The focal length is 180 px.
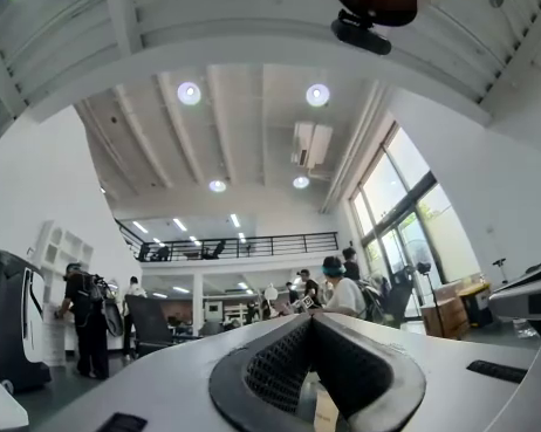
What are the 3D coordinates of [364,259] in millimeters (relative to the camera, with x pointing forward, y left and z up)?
(4910, -2926, -1360)

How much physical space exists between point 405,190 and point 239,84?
15.906 ft

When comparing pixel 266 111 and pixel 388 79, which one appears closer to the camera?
pixel 388 79

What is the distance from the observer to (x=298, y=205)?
22.080ft

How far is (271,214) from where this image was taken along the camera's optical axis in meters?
6.508

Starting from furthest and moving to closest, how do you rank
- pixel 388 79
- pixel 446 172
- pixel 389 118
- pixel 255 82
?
pixel 255 82, pixel 389 118, pixel 446 172, pixel 388 79

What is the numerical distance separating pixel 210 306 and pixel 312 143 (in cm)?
488.4

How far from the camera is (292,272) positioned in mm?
5952

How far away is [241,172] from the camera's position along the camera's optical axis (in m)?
6.534

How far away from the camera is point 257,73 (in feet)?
12.738

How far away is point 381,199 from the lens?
4254 millimetres

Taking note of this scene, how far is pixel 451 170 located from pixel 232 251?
6452mm

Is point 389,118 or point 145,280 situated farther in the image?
point 145,280

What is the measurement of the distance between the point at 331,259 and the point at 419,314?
319.1 centimetres

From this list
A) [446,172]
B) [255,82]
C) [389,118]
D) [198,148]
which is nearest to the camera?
[446,172]

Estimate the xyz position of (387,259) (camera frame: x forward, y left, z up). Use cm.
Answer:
(398.3, -308.8, -115.5)

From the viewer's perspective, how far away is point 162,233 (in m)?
6.834

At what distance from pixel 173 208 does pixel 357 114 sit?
684.9 cm

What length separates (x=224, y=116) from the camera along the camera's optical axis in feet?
15.808

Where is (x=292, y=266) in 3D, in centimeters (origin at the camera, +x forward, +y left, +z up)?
(562.9, -68.5, -165.8)

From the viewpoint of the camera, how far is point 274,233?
20.399 feet

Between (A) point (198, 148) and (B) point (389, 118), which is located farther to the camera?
(A) point (198, 148)

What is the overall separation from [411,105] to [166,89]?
566.0 centimetres
